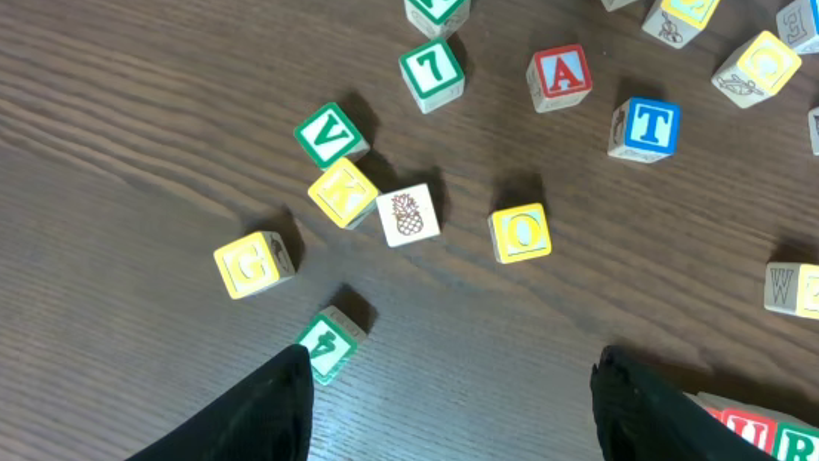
**Question:** Side offset from my fingertips to the yellow block at (342, 193)? Tell me briefly.
**Answer:** 6.0 cm to the left or so.

**Question:** Suppose you drive the end effector forward by 20 cm. Would you still come up short of the yellow-faced cube at (253, 261)?
**Answer:** No.

**Question:** In this picture, the yellow-faced cube at (253, 261) is left of the gripper or right? Tell me briefly.
**Answer:** For the yellow-faced cube at (253, 261), it's left.

**Question:** How far is it, along the gripper's heading, from the fingertips to the yellow block at (342, 193)? Tell me briefly.
**Answer:** I'd say 17.8 cm.

